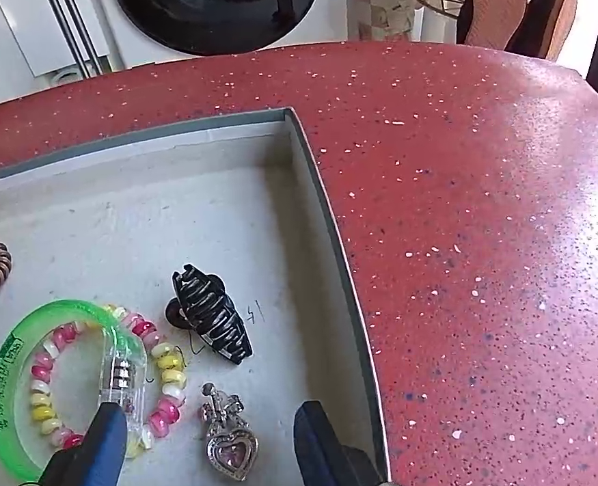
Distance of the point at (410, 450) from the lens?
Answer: 13.8 cm
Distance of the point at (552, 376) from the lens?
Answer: 15.5 cm
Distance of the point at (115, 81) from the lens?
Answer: 32.2 cm
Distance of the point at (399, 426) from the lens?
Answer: 14.4 cm
